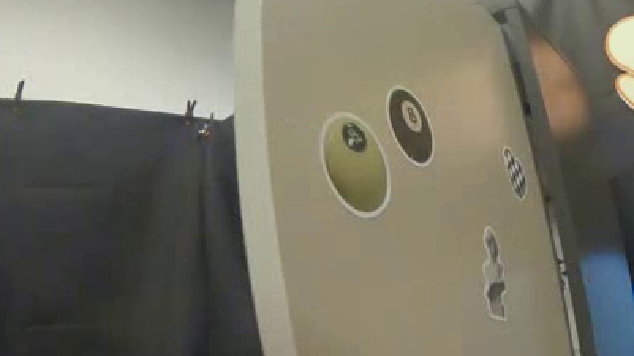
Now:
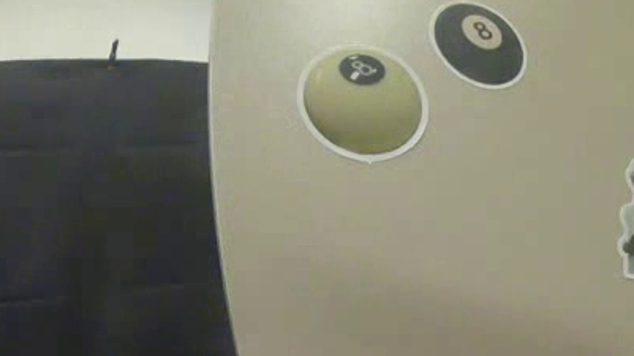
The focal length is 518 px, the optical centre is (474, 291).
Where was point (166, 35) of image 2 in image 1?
[64, 76]
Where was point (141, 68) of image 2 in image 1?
[41, 110]
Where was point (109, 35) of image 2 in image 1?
[16, 73]
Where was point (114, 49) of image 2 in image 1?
[20, 89]
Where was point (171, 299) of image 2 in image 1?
[66, 336]
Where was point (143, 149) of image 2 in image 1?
[41, 191]
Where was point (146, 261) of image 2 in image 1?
[43, 300]
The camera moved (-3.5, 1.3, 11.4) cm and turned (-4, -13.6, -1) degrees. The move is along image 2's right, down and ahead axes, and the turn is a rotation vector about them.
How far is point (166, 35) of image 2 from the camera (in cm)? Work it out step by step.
Match in image 1: (64, 76)
Lens distortion: too large to triangulate
Depth ≈ 113.4 cm
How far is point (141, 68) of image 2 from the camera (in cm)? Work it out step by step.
Match in image 1: (41, 110)
Lens distortion: too large to triangulate
Depth ≈ 97.9 cm
